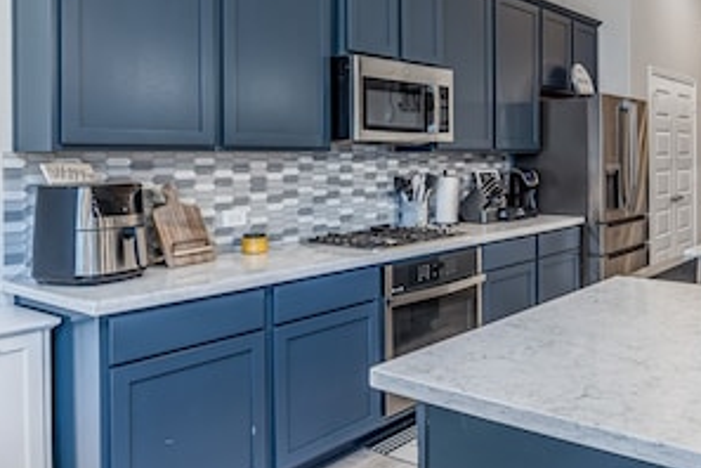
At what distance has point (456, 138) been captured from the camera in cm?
397

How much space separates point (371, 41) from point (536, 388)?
7.70 ft

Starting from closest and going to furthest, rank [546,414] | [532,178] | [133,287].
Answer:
[546,414], [133,287], [532,178]

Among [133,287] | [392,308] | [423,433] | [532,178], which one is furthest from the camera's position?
[532,178]

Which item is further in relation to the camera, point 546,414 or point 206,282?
point 206,282

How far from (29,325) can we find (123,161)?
0.78 metres

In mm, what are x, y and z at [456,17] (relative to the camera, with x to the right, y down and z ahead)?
(611, -1239, 3869)

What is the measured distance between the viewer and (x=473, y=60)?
401cm

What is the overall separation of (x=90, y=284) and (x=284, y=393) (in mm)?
765

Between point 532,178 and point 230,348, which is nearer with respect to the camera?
point 230,348

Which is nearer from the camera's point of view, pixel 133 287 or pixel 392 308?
pixel 133 287

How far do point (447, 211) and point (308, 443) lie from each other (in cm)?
167

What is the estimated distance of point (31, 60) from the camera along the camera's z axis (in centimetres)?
255

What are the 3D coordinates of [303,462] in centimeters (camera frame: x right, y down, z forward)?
(-15, 85, 285)

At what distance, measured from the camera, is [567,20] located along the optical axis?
4742 millimetres

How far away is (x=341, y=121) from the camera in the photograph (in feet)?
10.5

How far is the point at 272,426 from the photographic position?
2.73m

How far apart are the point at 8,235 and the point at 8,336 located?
483mm

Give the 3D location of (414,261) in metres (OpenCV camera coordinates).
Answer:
(0.30, 0.12, 3.19)

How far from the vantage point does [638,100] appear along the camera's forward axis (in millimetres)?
4800

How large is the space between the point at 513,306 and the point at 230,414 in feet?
5.98

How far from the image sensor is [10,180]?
2.70m

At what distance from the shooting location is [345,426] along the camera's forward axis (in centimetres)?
300
